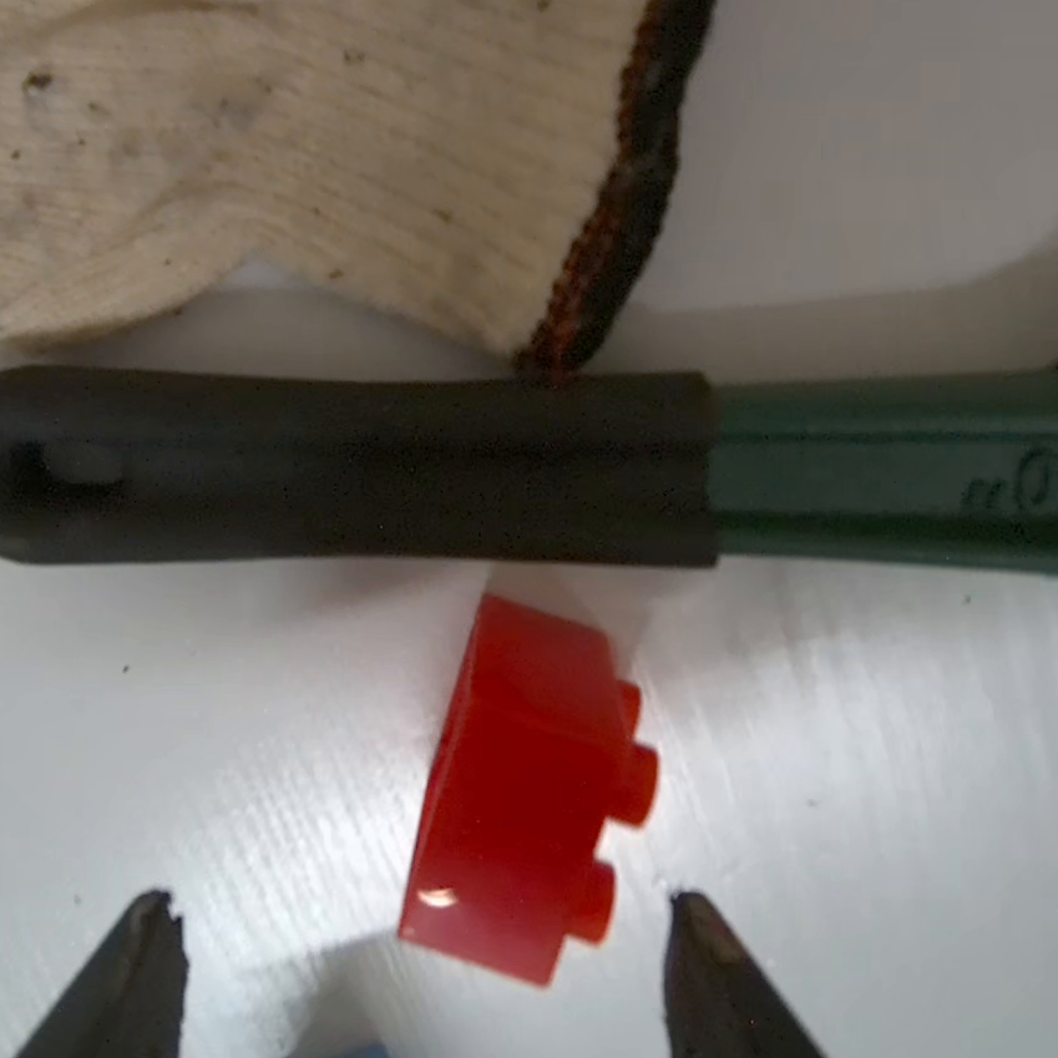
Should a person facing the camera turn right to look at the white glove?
Yes

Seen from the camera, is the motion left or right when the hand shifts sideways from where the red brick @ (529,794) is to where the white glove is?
Left

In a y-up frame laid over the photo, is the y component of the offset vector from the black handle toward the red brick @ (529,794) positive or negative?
Negative

